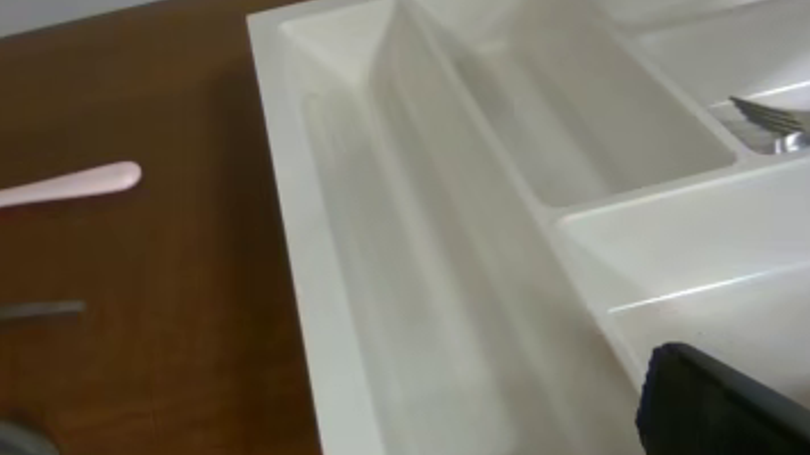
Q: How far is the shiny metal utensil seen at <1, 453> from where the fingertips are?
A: 0.234 meters
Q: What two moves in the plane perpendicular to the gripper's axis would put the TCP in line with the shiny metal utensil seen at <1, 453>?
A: left by 0.113 meters; down by 0.163 meters
